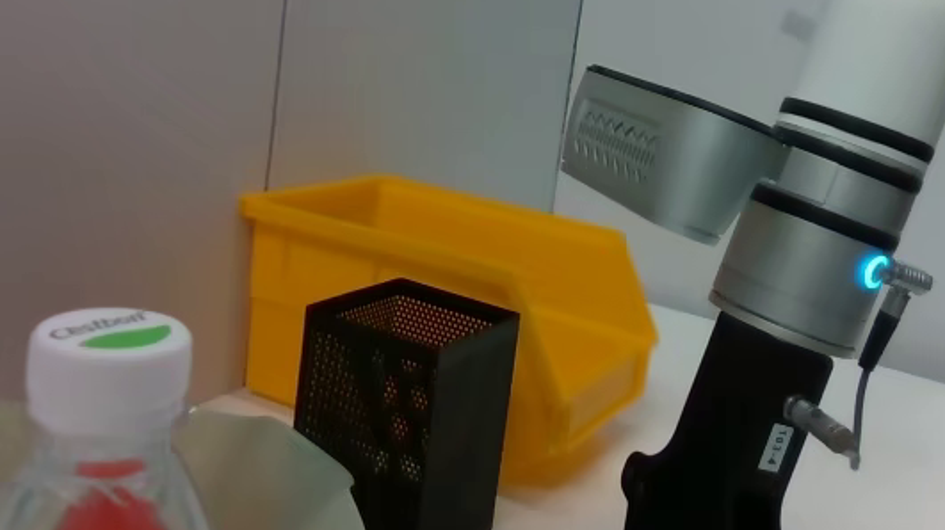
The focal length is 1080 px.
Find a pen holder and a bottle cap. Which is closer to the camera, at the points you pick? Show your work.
Pen holder: at (408, 424), depth ≈ 45.7 cm
Bottle cap: at (107, 349), depth ≈ 22.2 cm
Depths: 22.2 < 45.7
Closer: bottle cap
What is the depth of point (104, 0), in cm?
51.1
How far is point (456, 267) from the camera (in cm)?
56.1
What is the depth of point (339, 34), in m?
0.68
